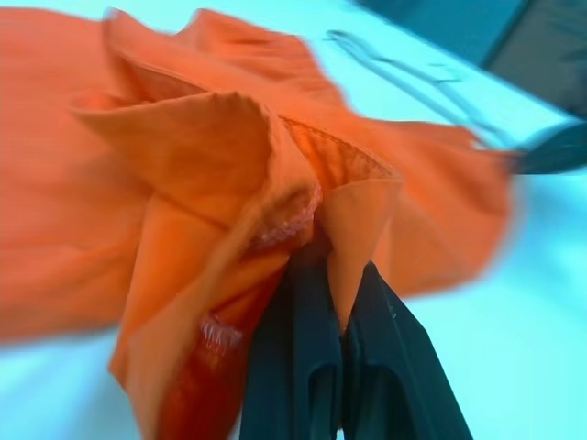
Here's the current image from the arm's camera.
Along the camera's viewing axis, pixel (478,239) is 0.236 m out.
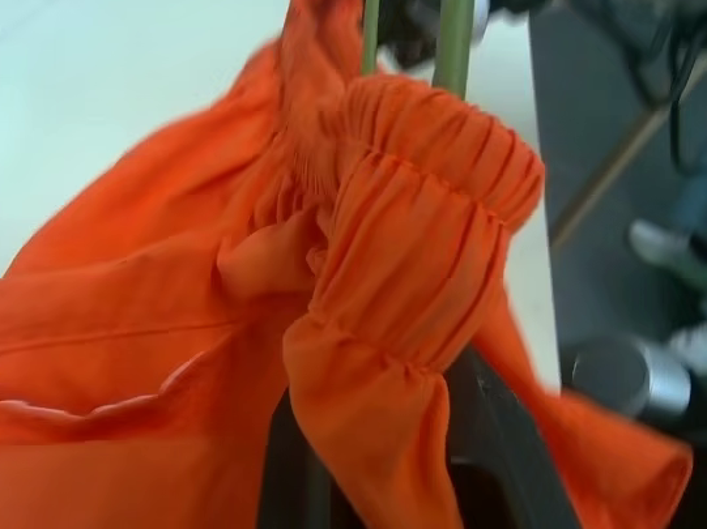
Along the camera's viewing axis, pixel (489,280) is 0.061 m out.
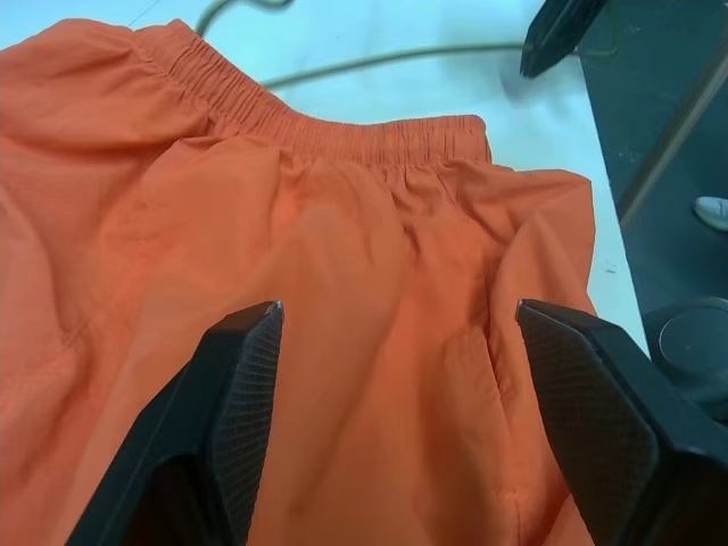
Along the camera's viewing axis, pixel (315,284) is 0.176 m out.
